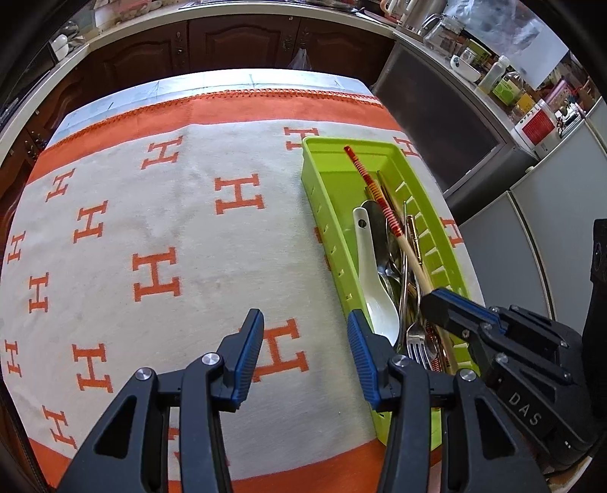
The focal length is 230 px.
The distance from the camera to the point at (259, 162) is 23.9 cm.
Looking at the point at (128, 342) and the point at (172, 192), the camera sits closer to the point at (128, 342).
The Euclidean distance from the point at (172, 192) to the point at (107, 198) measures 8.5 cm.
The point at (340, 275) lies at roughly 18.8 cm from the camera.
